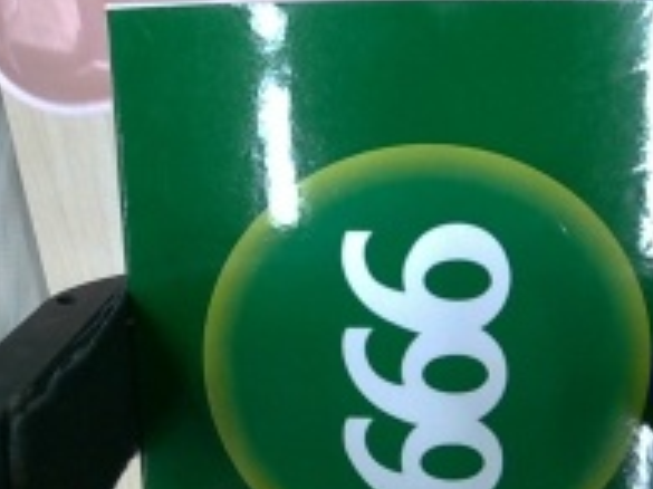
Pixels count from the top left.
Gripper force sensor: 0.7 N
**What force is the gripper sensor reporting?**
The gripper force sensor reads 0.7 N.

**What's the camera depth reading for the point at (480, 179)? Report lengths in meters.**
~0.081 meters

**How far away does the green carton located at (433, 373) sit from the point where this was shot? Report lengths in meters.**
~0.085 meters

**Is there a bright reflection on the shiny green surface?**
Yes, bright light is reflecting off the green surface.

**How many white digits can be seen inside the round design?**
There are three white digits in view.

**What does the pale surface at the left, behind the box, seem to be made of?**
Light-coloured wood

